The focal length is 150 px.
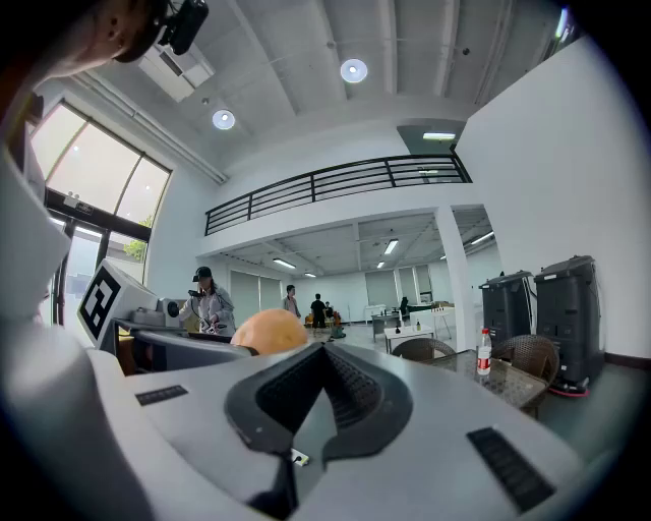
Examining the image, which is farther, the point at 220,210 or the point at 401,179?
the point at 220,210

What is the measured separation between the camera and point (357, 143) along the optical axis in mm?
2819

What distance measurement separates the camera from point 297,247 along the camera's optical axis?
3.938m

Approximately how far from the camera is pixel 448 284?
509.5cm

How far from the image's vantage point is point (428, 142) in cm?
360.2

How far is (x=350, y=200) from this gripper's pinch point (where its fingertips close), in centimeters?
254.6

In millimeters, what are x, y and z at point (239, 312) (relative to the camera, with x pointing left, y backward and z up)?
(2676, -4298, -1449)

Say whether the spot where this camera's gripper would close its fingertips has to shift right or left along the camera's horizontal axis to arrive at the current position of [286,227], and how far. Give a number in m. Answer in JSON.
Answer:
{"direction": "left", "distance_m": 0.676}

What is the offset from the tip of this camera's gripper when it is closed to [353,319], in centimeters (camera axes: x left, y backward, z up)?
(-103.7, -540.2, -191.8)

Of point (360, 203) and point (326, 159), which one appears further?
point (326, 159)

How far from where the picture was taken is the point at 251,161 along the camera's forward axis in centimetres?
336.7

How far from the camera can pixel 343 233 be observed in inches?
131.35

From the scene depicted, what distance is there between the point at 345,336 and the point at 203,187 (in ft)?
20.436

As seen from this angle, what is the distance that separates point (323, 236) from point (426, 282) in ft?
14.658

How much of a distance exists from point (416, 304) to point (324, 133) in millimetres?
6170

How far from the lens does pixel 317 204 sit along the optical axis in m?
2.481

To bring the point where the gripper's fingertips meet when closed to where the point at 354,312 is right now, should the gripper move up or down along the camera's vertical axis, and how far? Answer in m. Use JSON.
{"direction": "down", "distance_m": 1.684}

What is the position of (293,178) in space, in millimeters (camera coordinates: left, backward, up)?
(669, -2887, 1813)

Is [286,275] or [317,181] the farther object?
[286,275]

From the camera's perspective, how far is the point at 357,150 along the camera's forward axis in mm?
2799

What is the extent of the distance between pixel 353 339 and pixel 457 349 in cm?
308.0

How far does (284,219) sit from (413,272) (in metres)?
4.988

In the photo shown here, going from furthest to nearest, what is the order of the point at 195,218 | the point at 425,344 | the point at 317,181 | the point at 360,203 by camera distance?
the point at 195,218 > the point at 317,181 > the point at 360,203 > the point at 425,344

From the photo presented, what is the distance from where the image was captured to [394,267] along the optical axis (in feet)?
17.823

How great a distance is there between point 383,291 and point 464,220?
349.0cm

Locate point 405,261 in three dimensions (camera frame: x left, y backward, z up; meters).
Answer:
(-3.003, -5.418, 0.196)

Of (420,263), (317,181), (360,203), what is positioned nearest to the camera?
(360,203)
